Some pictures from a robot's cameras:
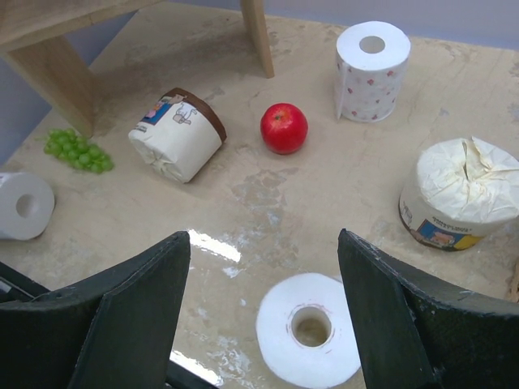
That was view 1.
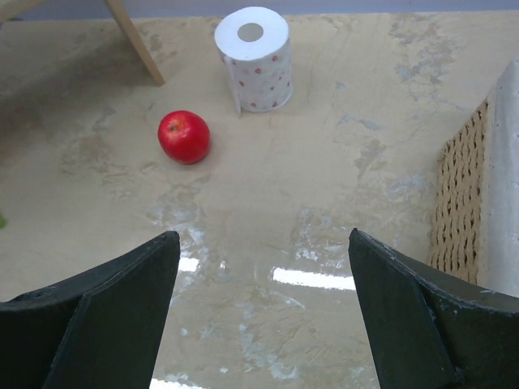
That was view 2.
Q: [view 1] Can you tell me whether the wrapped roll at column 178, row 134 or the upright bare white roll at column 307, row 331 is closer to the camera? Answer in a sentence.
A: The wrapped roll at column 178, row 134 and the upright bare white roll at column 307, row 331 differ in depth, and the closer of them is the upright bare white roll.
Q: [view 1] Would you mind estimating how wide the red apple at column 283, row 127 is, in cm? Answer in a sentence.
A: The estimated width of the red apple at column 283, row 127 is 7.5 cm.
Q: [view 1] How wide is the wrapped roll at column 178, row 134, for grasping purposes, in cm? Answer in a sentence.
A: The real width of the wrapped roll at column 178, row 134 is roughly 11.5 cm.
